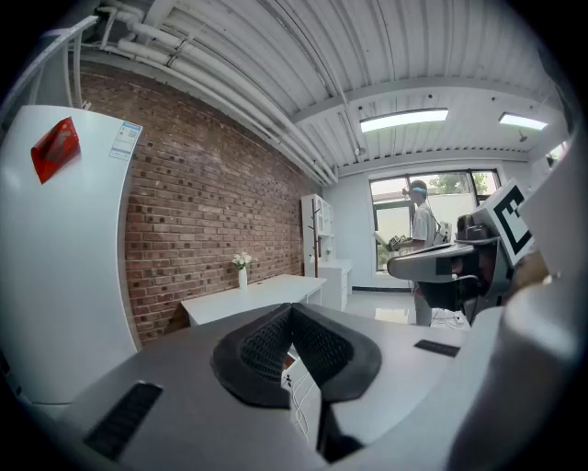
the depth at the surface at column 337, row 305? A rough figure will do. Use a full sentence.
The surface at column 337, row 305 sits 1.91m from the camera.
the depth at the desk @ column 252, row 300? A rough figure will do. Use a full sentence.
The desk @ column 252, row 300 sits 0.95m from the camera.
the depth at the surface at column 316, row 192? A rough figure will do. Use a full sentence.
The surface at column 316, row 192 sits 3.17m from the camera.
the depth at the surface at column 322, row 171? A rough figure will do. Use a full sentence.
The surface at column 322, row 171 sits 2.70m from the camera.
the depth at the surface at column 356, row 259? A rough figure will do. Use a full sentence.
The surface at column 356, row 259 sits 3.14m from the camera.
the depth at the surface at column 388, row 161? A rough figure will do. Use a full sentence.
The surface at column 388, row 161 sits 2.73m from the camera.
